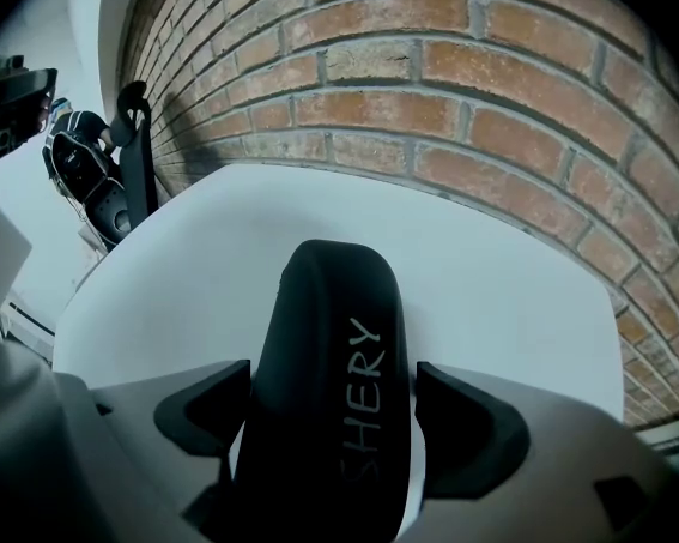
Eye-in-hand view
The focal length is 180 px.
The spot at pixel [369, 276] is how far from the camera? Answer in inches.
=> 4.3 in.
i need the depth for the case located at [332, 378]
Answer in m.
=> 0.081 m.
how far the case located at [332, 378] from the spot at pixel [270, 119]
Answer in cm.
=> 39.8 cm.
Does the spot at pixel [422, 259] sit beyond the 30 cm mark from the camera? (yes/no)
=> No.
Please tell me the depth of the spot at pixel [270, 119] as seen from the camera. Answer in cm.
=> 26.4 cm.
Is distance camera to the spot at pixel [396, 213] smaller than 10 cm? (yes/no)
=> No.
